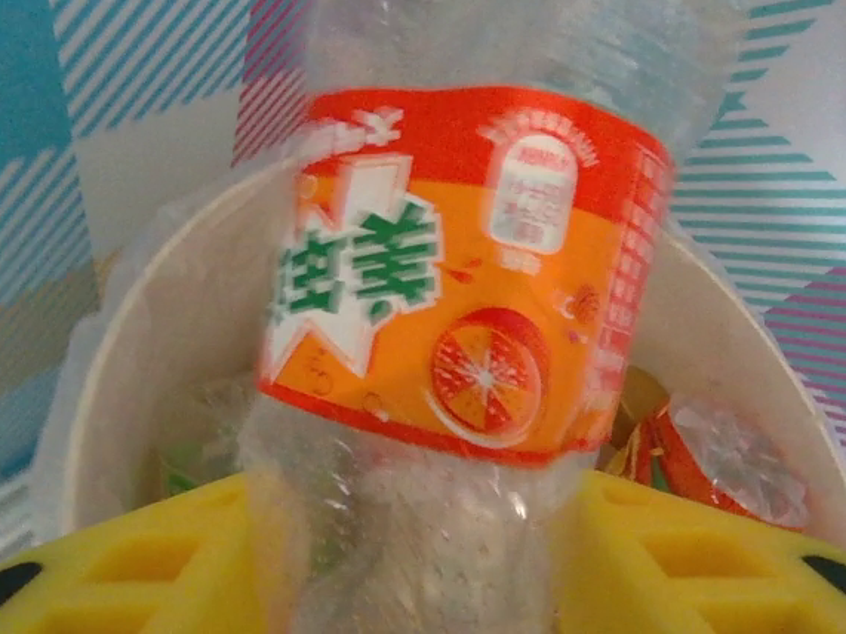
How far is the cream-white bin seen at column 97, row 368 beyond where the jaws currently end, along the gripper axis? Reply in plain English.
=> The gripper's remaining advance to be level with the cream-white bin seen at column 97, row 368 is 5.4 cm.
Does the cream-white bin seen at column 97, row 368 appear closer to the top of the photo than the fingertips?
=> Yes.
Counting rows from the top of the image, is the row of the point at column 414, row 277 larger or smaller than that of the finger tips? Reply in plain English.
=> The row number is smaller for the point at column 414, row 277.
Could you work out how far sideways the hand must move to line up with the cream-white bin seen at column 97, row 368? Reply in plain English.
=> The lateral offset of the cream-white bin seen at column 97, row 368 from the gripper fingertips is 8.1 cm left.
